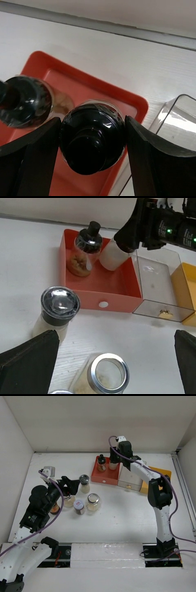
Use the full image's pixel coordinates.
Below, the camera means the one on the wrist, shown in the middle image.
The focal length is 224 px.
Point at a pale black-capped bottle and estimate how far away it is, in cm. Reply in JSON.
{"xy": [110, 257], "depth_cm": 55.0}
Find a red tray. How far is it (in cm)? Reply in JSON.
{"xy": [112, 287], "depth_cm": 58.9}
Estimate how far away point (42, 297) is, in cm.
33.8
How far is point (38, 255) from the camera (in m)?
0.54
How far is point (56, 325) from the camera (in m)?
0.36
